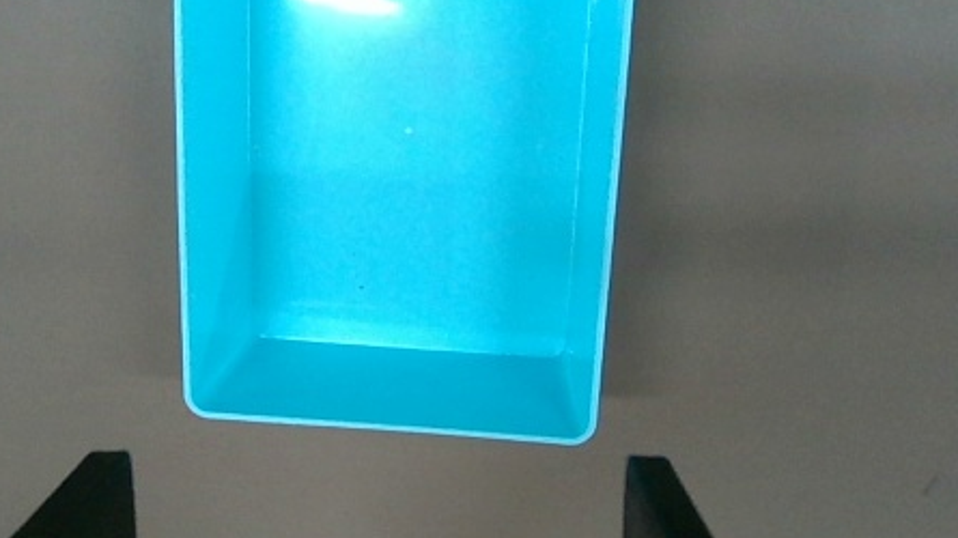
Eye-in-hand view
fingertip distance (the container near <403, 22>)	40.7 cm
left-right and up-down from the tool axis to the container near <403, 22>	left by 0.8 cm, up by 13.5 cm
